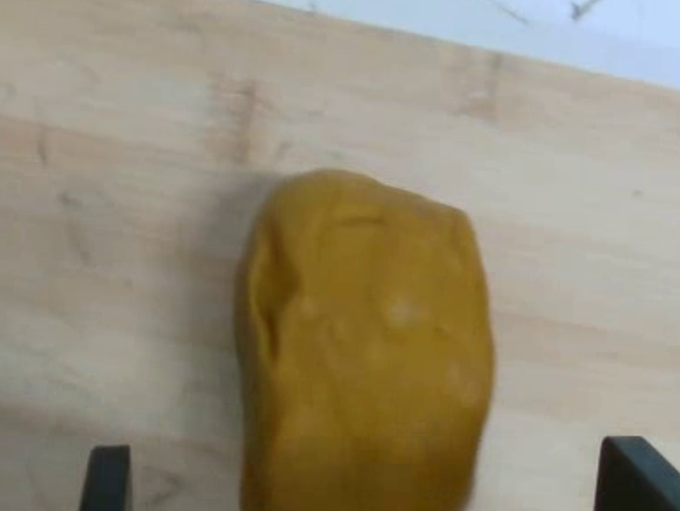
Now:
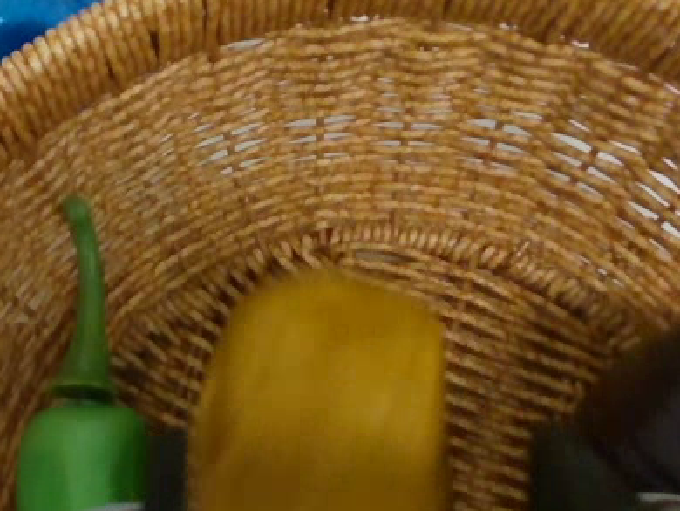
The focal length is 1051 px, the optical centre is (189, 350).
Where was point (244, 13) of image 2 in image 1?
out of view
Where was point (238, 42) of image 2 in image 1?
out of view
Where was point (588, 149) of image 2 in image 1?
out of view
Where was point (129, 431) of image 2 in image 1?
out of view
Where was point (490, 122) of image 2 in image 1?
out of view
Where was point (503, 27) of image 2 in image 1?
out of view
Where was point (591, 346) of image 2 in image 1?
out of view
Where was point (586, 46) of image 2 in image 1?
out of view
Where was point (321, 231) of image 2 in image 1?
out of view
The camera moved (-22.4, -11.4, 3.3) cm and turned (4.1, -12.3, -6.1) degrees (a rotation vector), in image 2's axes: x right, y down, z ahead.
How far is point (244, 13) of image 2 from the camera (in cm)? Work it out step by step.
In image 1: out of view, so can't triangulate
Estimated depth ≈ 23.3 cm
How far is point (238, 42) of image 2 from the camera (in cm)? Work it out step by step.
In image 1: out of view, so can't triangulate
Estimated depth ≈ 24.1 cm
